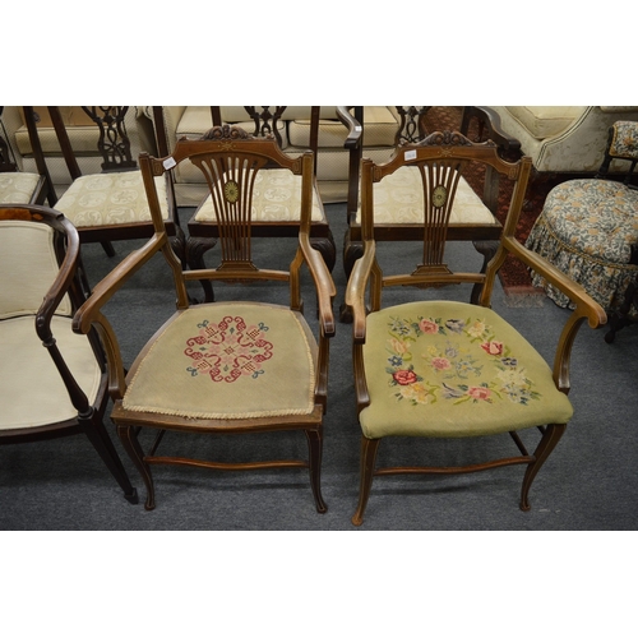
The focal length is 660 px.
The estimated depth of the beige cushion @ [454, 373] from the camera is 157.7cm.
